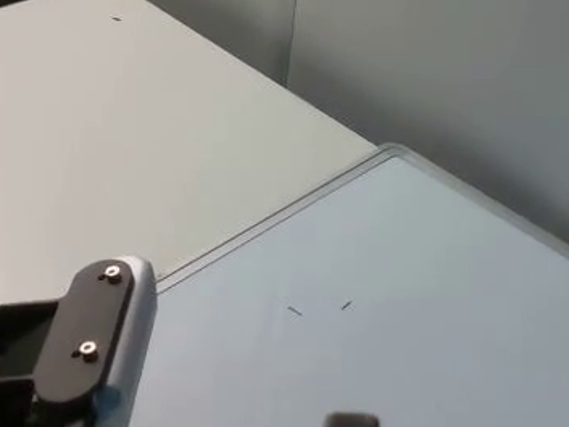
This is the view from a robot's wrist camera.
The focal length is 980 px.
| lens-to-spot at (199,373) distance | 689 mm |
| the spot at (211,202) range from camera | 844 mm |
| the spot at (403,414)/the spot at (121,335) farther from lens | The spot at (403,414) |
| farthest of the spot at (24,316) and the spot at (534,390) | The spot at (534,390) |
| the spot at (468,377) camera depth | 708 mm |
